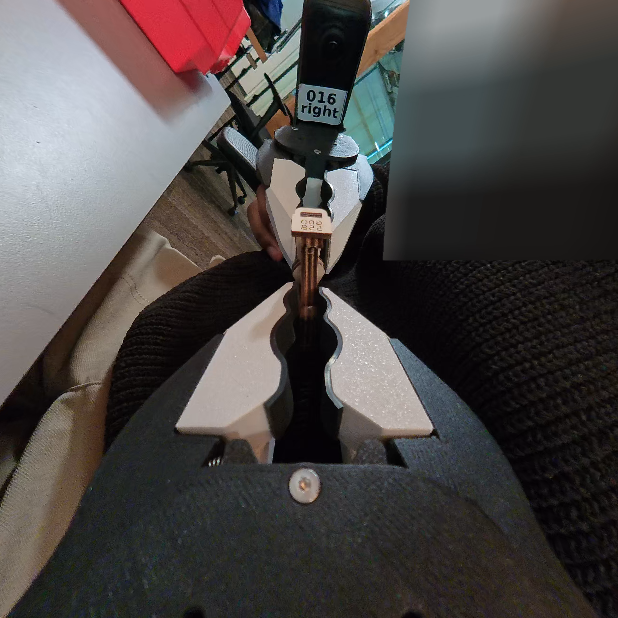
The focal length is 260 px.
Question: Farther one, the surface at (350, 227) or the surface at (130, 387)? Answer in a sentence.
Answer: The surface at (350, 227) is further away.

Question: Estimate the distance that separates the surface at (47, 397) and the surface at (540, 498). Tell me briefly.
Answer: Looks like 9.3 inches.

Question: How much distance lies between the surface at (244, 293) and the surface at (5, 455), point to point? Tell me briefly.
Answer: ~5.7 inches

